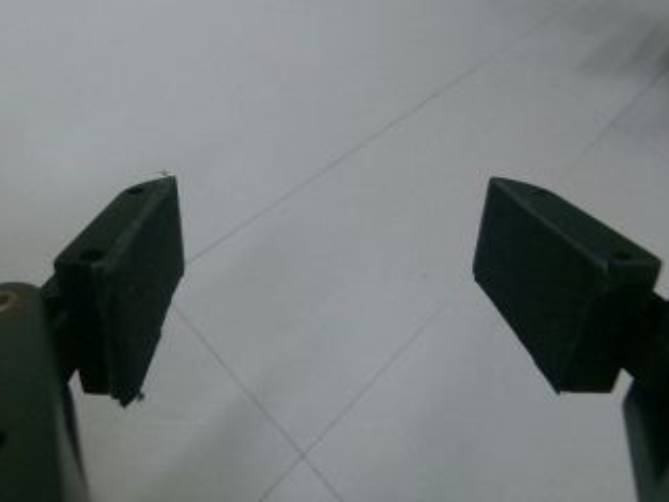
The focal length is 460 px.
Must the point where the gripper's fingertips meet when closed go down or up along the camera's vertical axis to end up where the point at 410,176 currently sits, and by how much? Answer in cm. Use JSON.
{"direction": "up", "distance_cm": 3.7}

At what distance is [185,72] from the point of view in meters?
0.258

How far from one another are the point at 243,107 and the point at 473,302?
162mm

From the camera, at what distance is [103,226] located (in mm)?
82

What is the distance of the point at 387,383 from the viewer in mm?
195

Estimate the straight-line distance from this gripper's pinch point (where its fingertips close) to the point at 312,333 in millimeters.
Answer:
99

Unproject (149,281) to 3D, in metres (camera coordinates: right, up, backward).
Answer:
(-0.036, -0.006, -0.086)

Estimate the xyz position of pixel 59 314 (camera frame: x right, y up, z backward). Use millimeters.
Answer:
(-46, -11, -72)

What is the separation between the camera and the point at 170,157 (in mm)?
226

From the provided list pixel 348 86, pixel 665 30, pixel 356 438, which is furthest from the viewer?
pixel 665 30

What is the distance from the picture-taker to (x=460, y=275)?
233 mm

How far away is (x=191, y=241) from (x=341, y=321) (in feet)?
0.255

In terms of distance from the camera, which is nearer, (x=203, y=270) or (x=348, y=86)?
(x=203, y=270)

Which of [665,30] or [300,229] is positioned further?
[665,30]

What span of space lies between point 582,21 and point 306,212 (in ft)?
1.036

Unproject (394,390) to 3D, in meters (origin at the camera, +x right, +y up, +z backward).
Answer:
(0.025, -0.059, -0.194)

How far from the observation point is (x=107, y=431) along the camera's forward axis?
0.158 metres

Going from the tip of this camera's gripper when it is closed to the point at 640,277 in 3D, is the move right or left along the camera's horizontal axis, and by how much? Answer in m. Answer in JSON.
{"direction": "right", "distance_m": 0.053}

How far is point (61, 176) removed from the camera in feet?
0.674

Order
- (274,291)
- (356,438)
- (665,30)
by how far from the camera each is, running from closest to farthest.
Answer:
(356,438) → (274,291) → (665,30)

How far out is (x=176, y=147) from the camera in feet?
0.754

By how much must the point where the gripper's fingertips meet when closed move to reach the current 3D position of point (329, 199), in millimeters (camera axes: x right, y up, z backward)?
(0, 22, -129)

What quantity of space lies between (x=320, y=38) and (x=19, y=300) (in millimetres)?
279

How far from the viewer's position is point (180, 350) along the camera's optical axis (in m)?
0.180

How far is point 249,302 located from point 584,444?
15.7cm

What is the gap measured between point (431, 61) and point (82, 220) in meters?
0.245

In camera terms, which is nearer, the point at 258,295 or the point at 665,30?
the point at 258,295
